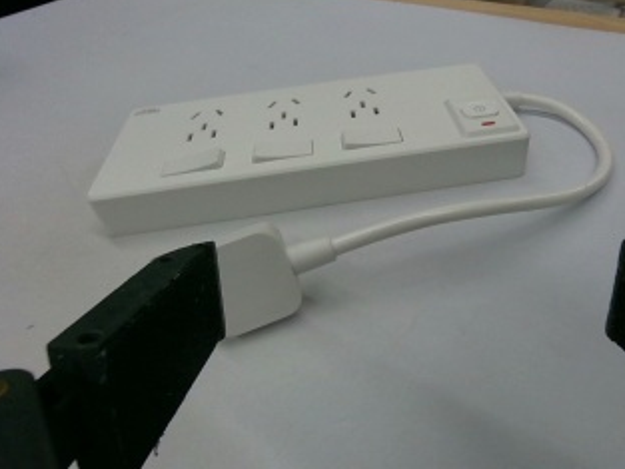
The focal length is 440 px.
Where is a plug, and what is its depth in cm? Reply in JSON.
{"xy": [260, 286], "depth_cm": 15.7}
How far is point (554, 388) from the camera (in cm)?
14.3
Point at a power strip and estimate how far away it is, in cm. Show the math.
Pixel: (346, 140)
Endpoints: (99, 175), (517, 117)
Size in the image = √((517 − 99)² + (175 − 117)²) = 422 px
Physical size ≈ 20.8 cm
Depth = focal length × physical size ÷ size in the image = 440 × 20.8 ÷ 422 = 21.7 cm
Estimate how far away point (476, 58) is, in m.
0.33
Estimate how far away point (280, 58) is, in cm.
35.5
